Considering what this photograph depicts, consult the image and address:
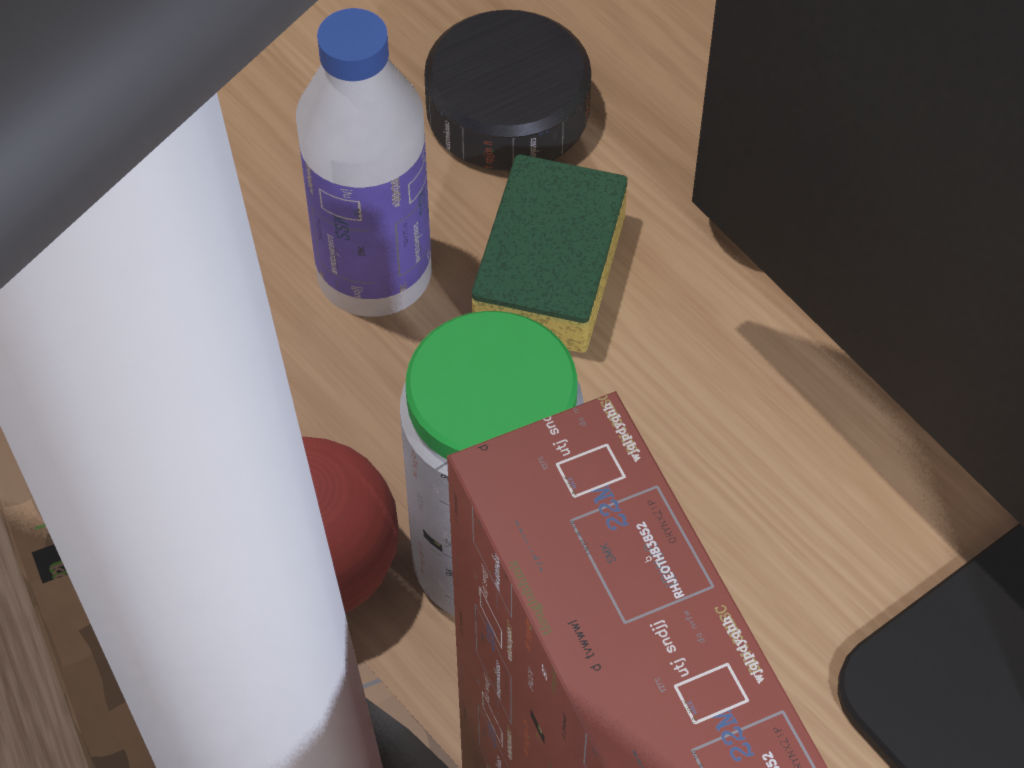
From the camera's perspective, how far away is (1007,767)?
0.885 meters

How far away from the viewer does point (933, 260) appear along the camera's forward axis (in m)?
0.808

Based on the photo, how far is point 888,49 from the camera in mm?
758

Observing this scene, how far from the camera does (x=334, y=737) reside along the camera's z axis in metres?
0.642

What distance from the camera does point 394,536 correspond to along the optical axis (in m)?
0.906

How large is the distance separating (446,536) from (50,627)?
0.639 feet

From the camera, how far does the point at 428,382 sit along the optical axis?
0.823 m

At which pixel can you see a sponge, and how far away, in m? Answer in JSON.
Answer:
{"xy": [552, 246], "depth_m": 1.004}

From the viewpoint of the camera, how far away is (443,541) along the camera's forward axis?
34.35 inches

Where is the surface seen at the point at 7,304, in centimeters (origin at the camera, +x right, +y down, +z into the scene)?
(-10.6, -1.7, 43.8)

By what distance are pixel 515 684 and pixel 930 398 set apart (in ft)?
0.913

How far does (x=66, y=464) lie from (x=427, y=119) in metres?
0.621

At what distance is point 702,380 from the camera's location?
3.286ft

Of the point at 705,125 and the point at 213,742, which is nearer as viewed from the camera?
the point at 213,742

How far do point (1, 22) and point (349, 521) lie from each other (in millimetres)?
537

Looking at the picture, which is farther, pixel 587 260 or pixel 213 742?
pixel 587 260

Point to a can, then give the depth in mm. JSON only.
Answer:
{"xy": [507, 88], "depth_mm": 1054}

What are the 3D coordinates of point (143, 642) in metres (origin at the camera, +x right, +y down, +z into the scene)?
(-0.099, 0.069, 0.562)
